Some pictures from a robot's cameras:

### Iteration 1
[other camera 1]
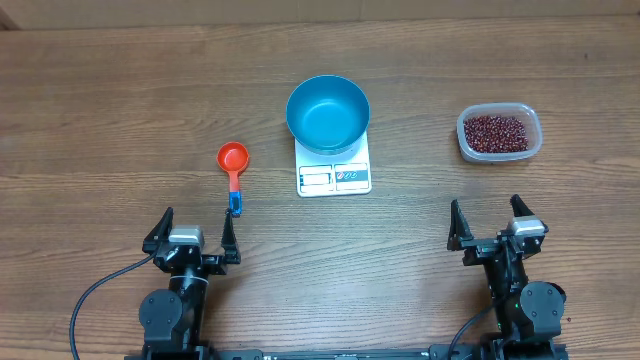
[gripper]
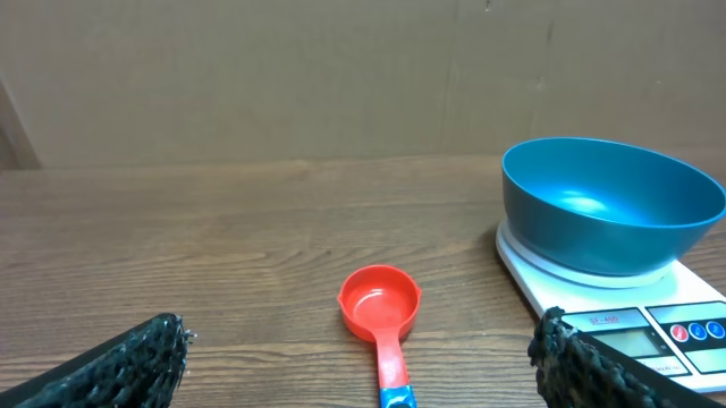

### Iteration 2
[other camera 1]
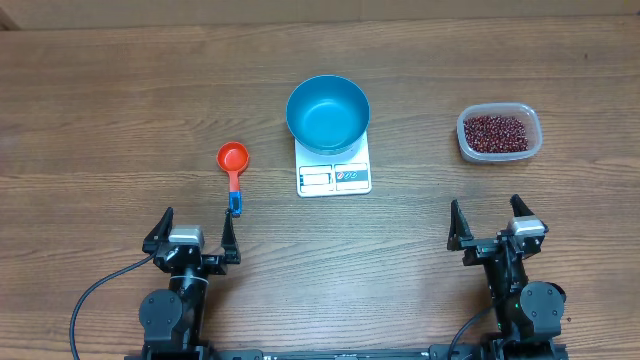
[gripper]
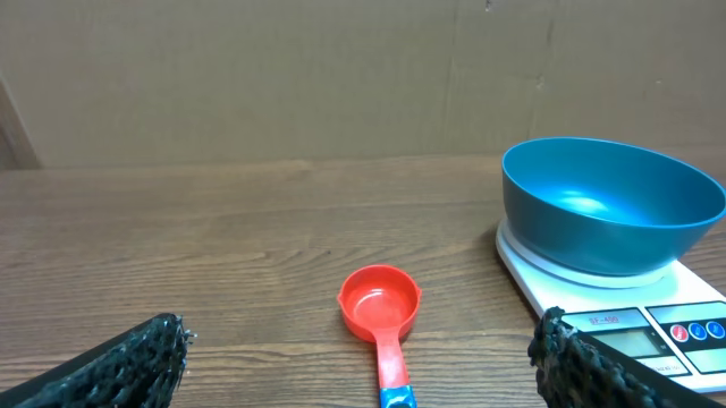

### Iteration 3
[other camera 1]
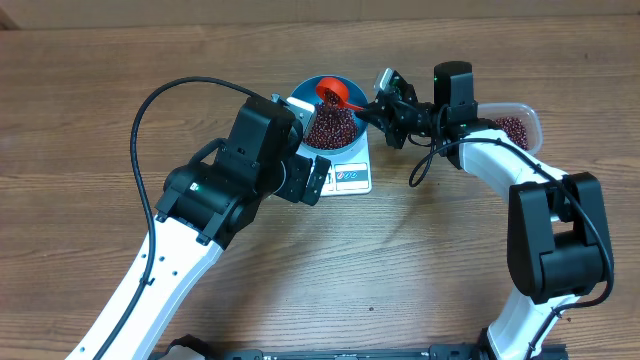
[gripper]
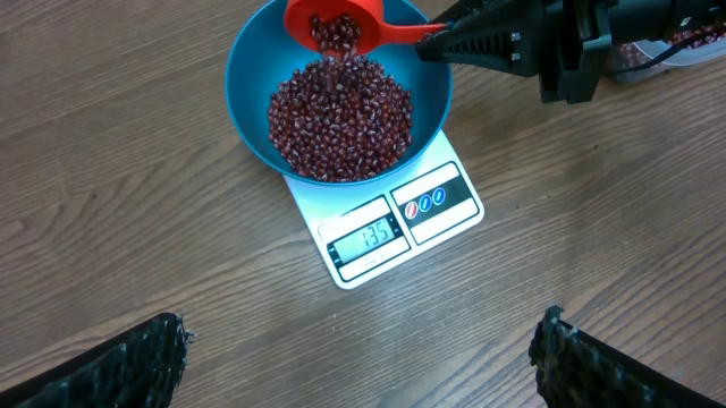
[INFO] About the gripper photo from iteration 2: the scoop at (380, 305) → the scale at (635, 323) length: 19.8 cm
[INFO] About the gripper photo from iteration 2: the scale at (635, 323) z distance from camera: 27.9 cm
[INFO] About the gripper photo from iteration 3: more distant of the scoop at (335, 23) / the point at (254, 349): the point at (254, 349)
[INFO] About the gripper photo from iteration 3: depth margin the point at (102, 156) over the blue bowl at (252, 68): 6.4 cm
